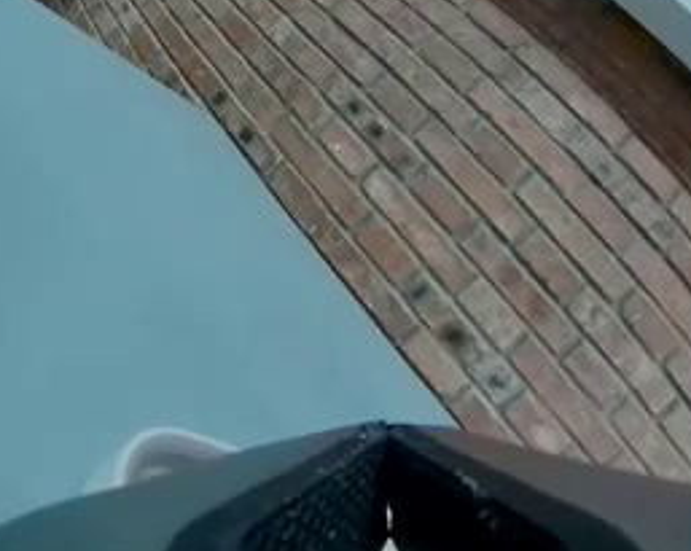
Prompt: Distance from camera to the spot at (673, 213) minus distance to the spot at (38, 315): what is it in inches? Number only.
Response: 14.3

